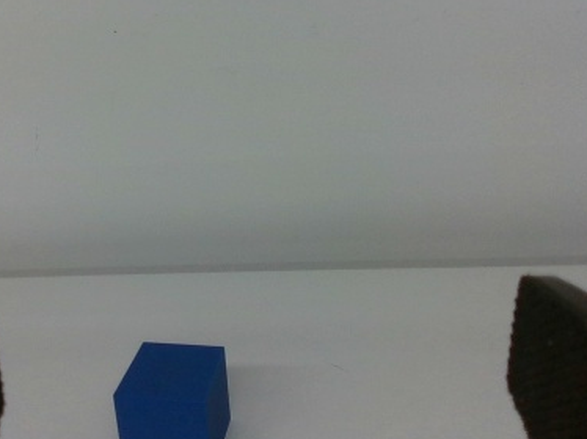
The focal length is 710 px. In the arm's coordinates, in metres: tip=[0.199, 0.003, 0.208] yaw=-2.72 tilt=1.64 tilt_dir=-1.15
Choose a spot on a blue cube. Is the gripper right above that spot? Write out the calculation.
Blue cube: pixel (171, 395)
Spot straight below the gripper: below the picture
Gap right in the picture ≈ -0.044 m
Gap up in the picture ≈ 0.222 m
Picture right, in the arm's axes = (cos(yaw), sin(yaw)) = (cos(-2.72), sin(-2.72)) = (-0.912, -0.409)
Picture up, in the arm's axes = (-sin(yaw), cos(yaw)) = (0.409, -0.912)
Move = gap right × picture right + gap up × picture up = -0.044 × (-0.912, -0.409) + 0.222 × (0.409, -0.912) = (0.131, -0.184) m
Target = tip + move = (0.199, 0.003) + (0.131, -0.184) = (0.330, -0.181) m
Length of the move = √(0.131² + (-0.184)²) = 0.226 m
Lined up (within 0.02 m)? 0.226 ≥ 0.02, so no
